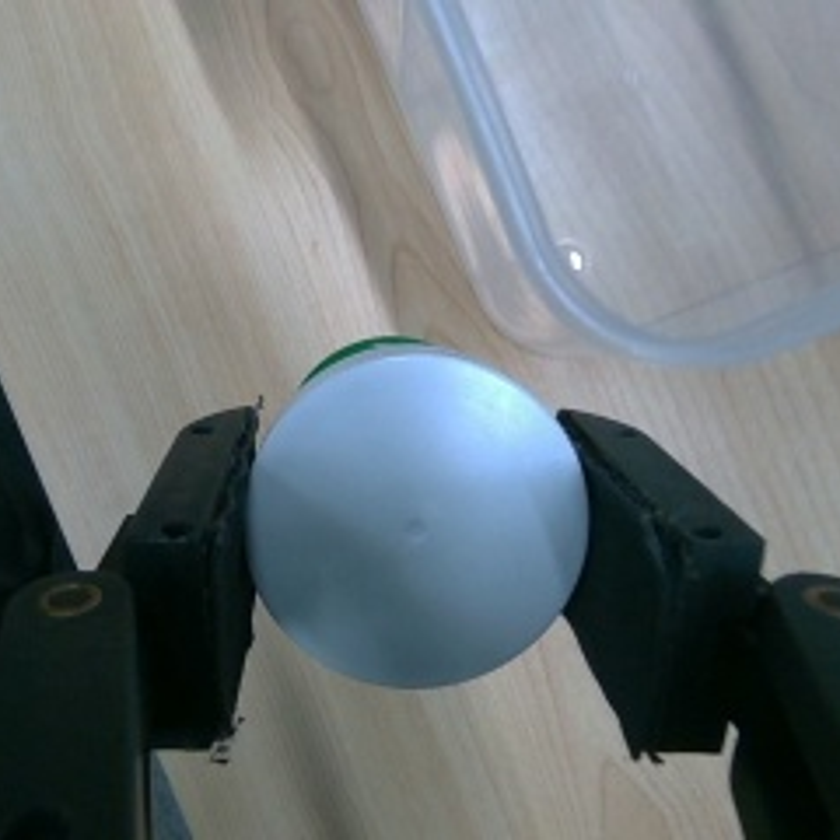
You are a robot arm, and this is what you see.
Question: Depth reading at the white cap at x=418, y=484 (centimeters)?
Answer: 8.4

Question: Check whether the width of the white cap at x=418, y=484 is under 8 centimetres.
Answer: yep

